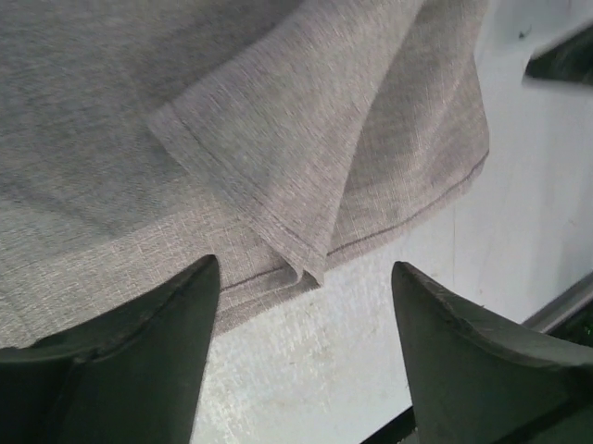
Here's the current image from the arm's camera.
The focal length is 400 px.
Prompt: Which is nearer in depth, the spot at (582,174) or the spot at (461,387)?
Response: spot at (461,387)

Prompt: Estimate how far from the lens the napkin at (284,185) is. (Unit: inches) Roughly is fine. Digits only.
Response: 7

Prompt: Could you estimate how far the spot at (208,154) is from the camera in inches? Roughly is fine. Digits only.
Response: 6

